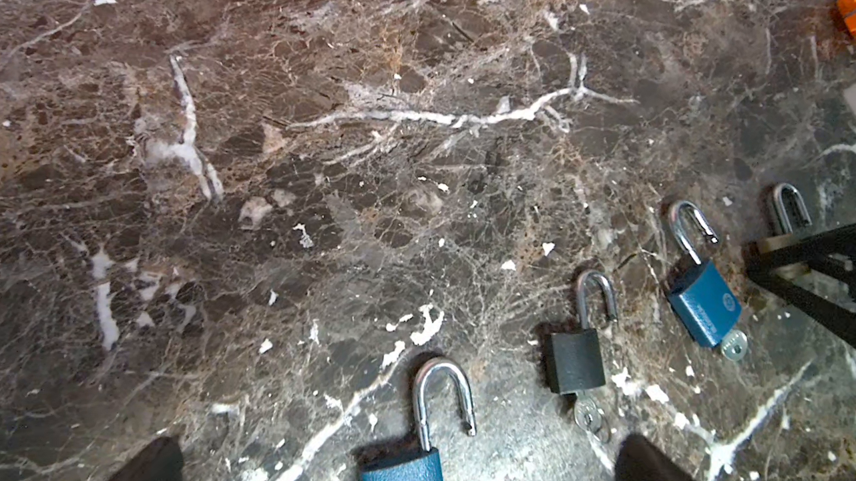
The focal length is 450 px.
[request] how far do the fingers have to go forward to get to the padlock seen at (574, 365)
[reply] about 11.0 cm
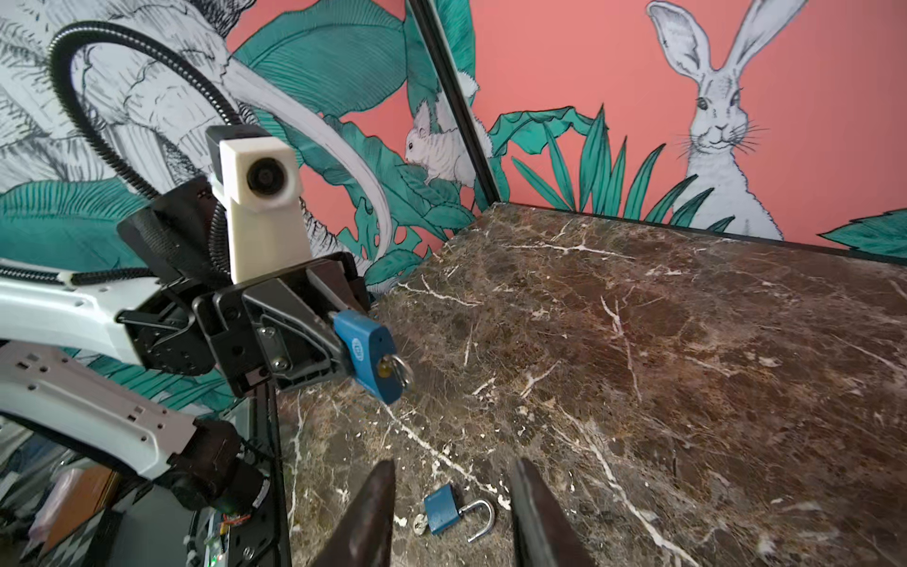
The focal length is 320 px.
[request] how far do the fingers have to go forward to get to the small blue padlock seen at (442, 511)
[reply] about 14.8 cm
